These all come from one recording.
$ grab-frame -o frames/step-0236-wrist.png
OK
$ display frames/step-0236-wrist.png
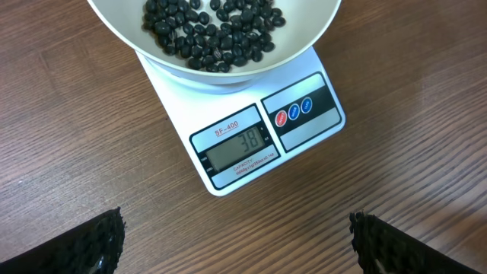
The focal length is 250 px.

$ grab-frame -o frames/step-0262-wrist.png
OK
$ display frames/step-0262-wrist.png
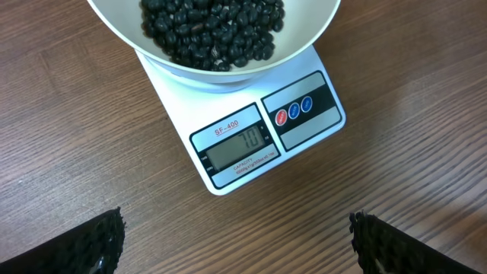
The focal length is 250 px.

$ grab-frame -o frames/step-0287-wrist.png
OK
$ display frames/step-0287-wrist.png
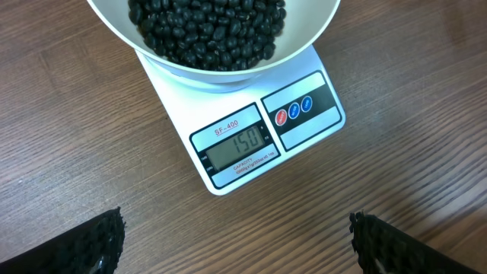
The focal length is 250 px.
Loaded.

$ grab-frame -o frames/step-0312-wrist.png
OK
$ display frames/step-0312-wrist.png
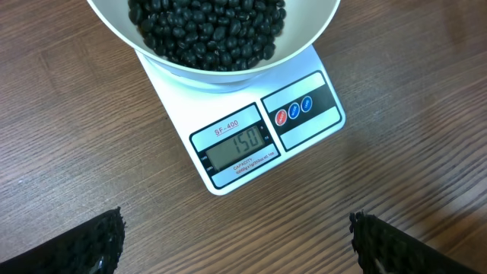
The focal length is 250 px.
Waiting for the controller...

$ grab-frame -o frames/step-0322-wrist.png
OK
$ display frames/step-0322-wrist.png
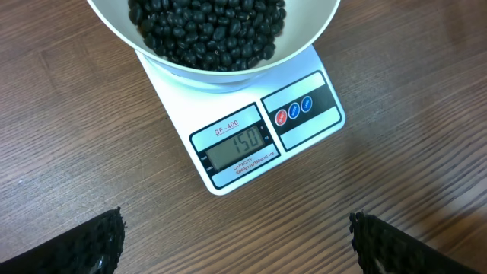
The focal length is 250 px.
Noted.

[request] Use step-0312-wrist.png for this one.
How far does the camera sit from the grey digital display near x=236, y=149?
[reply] approximately 22 centimetres
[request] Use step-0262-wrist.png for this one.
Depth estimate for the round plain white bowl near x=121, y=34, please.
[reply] approximately 13 centimetres
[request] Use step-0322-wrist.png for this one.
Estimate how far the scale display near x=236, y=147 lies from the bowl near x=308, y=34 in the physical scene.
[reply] approximately 11 centimetres
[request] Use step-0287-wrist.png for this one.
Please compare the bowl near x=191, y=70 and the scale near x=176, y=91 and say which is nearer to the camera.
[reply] the bowl
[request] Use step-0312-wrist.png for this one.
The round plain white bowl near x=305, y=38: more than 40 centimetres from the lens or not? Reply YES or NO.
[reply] NO
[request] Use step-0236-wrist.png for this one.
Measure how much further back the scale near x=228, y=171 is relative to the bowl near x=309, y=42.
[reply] approximately 7 centimetres
